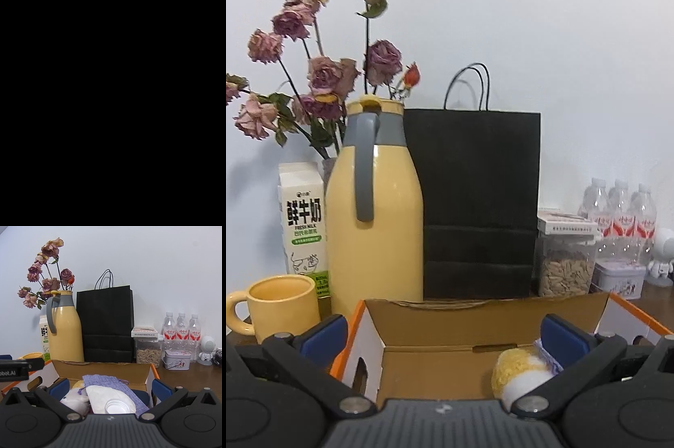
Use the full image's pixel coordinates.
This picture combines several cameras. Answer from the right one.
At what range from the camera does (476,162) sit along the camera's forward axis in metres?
0.50

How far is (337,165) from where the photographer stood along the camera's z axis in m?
0.38

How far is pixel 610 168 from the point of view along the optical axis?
60.0cm

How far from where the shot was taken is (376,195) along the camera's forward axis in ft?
1.16

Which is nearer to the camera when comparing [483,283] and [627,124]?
[483,283]

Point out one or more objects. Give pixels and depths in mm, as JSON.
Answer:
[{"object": "black paper bag", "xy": [479, 202], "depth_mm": 503}, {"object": "milk carton", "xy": [303, 223], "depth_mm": 446}, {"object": "yellow mug", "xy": [278, 309], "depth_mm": 296}, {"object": "seed jar", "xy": [567, 263], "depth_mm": 499}, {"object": "yellow thermos jug", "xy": [374, 223], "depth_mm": 356}, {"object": "yellow-and-white plush", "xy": [522, 373], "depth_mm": 225}]

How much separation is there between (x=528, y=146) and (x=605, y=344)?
1.421ft

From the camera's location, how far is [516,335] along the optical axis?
0.36m

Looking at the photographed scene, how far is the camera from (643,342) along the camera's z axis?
284 mm

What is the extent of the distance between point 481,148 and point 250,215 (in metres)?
0.56

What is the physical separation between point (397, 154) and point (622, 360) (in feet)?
1.16

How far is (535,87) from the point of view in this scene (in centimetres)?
57.1

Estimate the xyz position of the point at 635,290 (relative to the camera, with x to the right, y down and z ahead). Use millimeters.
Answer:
(366, 126, 504)

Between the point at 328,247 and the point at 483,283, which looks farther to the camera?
the point at 483,283

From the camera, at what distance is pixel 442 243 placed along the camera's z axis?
0.51 m

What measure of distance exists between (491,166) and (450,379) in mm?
334

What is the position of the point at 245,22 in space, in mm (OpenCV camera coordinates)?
(-530, -542, 525)

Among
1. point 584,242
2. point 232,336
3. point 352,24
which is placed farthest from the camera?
point 352,24
